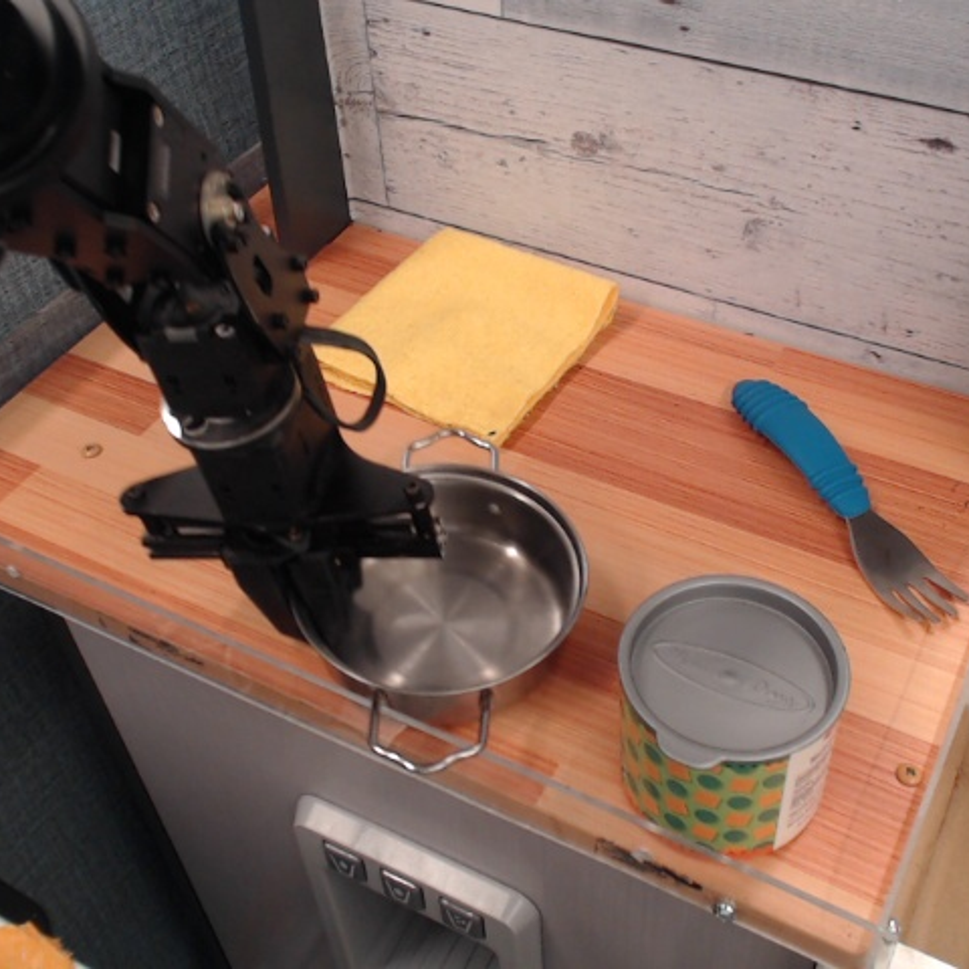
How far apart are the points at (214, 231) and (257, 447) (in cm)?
7.8
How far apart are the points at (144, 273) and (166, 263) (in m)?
0.011
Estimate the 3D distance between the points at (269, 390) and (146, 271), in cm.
6.1
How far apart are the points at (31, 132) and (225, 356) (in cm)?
11.0
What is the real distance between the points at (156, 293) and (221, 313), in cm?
2.3
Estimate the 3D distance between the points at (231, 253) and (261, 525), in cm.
10.6
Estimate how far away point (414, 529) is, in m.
0.398
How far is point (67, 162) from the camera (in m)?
0.249
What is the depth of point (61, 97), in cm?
22.9
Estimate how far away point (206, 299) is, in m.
0.335
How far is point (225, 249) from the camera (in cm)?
30.4
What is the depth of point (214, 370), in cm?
33.7
